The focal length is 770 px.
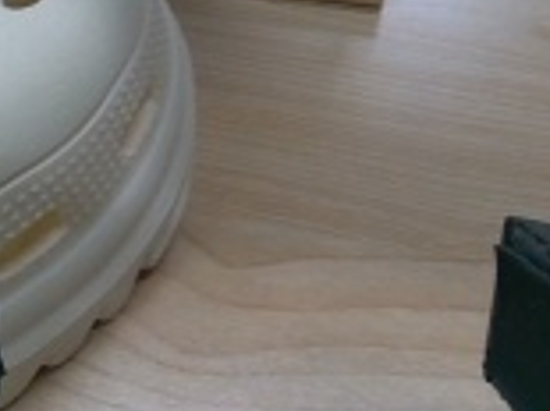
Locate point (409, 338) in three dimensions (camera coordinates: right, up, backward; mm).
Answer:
(29, -29, -172)

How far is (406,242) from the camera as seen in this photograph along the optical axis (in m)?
0.19

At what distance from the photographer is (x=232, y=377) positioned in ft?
0.54

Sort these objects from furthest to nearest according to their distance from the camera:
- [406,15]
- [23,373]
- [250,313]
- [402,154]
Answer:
[406,15] → [402,154] → [250,313] → [23,373]

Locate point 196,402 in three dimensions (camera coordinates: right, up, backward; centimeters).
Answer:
(-1.7, -4.1, -15.9)

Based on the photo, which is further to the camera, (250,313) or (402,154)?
(402,154)

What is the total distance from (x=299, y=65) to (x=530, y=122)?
6.5 centimetres

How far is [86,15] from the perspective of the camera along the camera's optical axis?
0.474 ft

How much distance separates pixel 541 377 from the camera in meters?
0.09

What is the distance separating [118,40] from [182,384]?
72mm

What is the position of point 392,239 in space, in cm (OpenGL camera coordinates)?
(2.7, -0.8, -19.0)

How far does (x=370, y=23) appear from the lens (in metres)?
0.24

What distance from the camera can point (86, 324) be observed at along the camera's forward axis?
0.16 m

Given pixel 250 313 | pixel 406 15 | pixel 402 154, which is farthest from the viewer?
pixel 406 15

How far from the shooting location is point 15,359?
0.15m

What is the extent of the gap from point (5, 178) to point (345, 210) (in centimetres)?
9.1

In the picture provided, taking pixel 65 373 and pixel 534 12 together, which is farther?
pixel 534 12

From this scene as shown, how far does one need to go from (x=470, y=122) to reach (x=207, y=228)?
0.08 meters

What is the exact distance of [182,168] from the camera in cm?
17.6

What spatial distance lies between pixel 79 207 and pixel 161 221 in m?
0.03

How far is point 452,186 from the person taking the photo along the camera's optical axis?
0.20 meters
